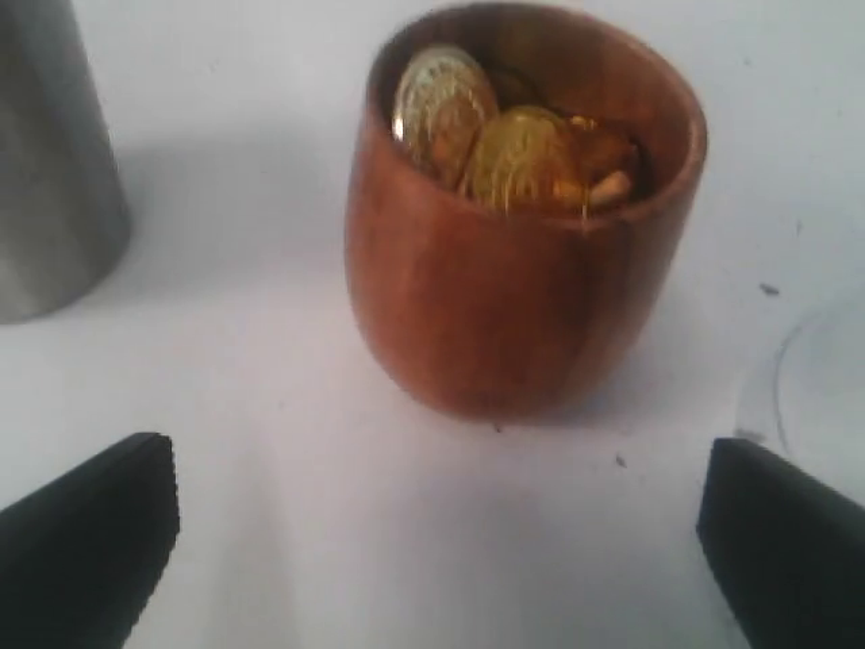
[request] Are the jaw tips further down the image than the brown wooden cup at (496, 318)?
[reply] yes
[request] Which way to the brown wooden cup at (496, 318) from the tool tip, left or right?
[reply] right
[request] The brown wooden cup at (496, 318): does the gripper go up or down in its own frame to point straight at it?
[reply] up
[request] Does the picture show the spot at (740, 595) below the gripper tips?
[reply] yes
